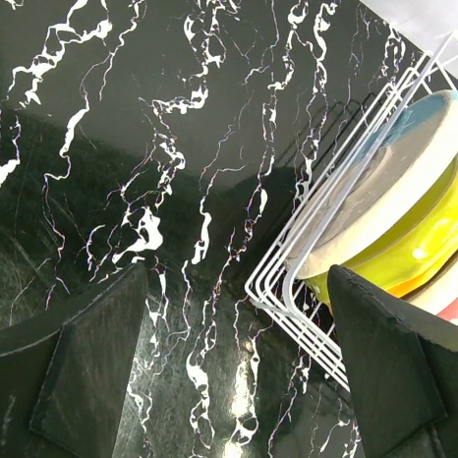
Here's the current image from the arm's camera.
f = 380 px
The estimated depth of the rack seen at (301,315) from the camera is 11.0 inches.
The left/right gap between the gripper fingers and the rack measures 1.7 inches to the right.
